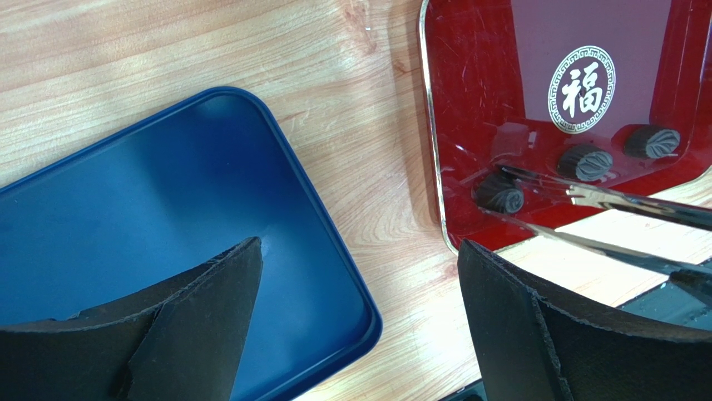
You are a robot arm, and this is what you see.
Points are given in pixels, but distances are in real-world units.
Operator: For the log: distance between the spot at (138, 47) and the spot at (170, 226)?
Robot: 3 inches.
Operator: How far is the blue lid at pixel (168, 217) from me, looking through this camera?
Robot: 7 inches.
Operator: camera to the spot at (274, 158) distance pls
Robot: 8 inches.
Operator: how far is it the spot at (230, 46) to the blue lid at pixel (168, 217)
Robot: 4 inches.
